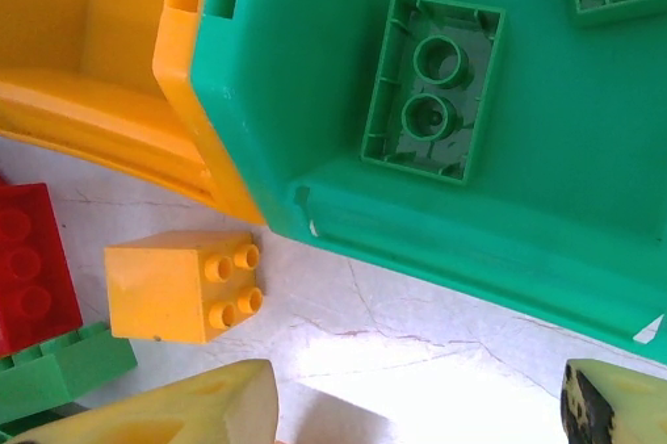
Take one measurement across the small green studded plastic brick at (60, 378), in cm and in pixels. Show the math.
Real size: about 2.3 cm
Opposite edges: (47, 341), (69, 400)
Apparent size = sqrt((69 - 47)^2 + (400 - 341)^2) = 63 px
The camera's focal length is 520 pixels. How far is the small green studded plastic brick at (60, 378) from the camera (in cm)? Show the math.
Distance from the camera = focal length * real size / apparent size = 520 * 2.3 / 63 = 19.0 cm
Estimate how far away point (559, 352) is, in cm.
16.6
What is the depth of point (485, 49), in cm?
15.0
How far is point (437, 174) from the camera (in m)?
0.146
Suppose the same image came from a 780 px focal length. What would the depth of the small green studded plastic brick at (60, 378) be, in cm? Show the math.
Distance from the camera = focal length * real size / apparent size = 780 * 2.3 / 63 = 28.5 cm
